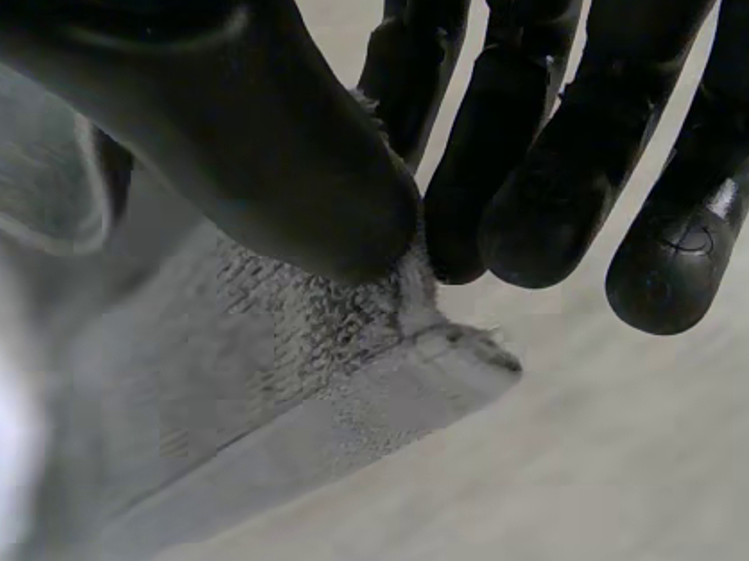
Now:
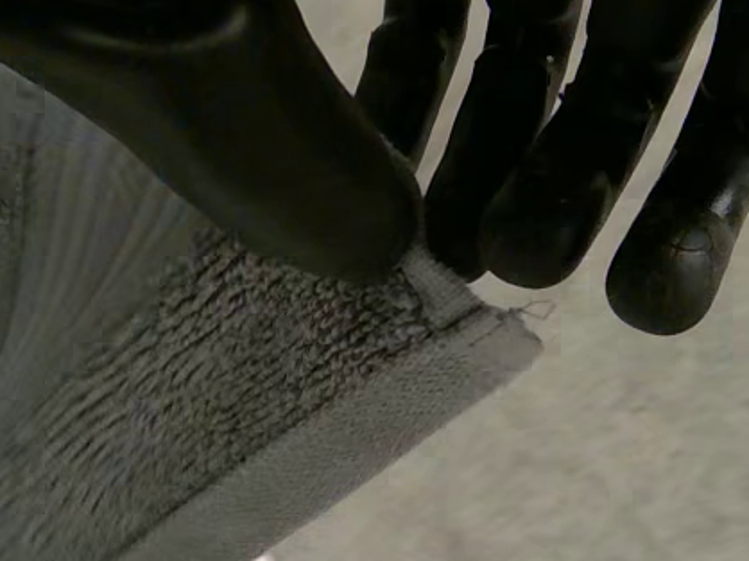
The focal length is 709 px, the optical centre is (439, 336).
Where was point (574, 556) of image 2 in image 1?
out of view
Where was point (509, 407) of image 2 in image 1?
[502, 552]
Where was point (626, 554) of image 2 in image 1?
out of view
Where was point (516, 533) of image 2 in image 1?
out of view
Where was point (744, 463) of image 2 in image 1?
out of view
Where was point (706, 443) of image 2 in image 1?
out of view
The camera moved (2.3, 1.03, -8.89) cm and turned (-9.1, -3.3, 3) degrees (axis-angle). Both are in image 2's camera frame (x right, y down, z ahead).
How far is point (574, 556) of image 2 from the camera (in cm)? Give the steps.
In image 1: out of view, so can't triangulate
Depth by eye: about 64.4 cm
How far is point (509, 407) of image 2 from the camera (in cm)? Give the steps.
In image 1: (502, 552)
Lens distortion: small
Corrected for the turn = (502, 552) rotated by (9.1, 3.3, -3) degrees = (549, 430)
Shift in x = 549 - 509 = 40 px
Pixels from centre = 549 - 439 = 110 px
Depth = (focal length * move right - pixels from centre * move ahead) / shift = (709 * 2.3 - 110 * (-8.89)) / 40 = (1630.7 - (-977.9)) / 40 = 2608.6 / 40 = 65.2 cm
